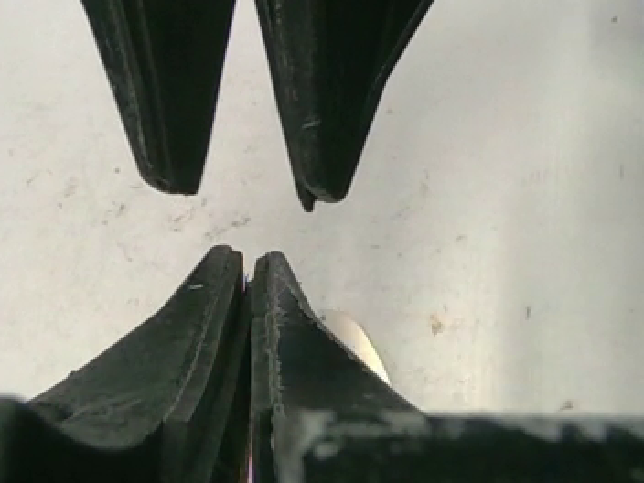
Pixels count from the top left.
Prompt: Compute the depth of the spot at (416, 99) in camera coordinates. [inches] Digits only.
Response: 19.7

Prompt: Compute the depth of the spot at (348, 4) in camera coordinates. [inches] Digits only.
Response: 5.5

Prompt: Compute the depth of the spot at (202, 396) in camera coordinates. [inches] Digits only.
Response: 3.3

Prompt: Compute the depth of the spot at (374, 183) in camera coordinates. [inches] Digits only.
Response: 18.1

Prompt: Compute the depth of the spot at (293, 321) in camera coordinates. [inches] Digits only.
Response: 4.1

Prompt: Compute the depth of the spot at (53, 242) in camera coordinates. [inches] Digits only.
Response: 20.0

